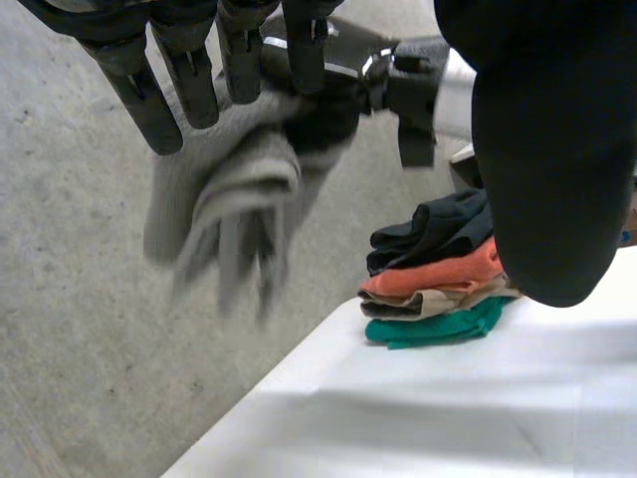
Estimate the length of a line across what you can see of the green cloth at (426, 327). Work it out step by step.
Real span ~ 21.0 cm
Edges: (369, 339), (501, 313)
Span in the image = sqrt((501 - 369)**2 + (339 - 313)**2) = 135 px
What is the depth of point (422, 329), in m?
0.582
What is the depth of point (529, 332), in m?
0.513
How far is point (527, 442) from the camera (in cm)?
35.9
